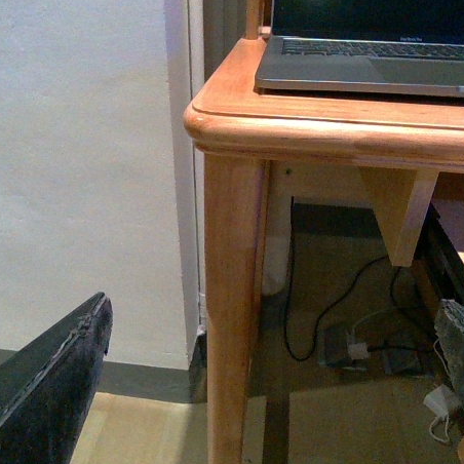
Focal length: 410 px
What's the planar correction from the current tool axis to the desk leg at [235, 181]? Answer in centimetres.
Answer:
Left: 0.9 cm, down: 4.6 cm
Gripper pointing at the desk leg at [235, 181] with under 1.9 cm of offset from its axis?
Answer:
No
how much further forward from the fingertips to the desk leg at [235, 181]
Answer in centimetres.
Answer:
18.3 cm
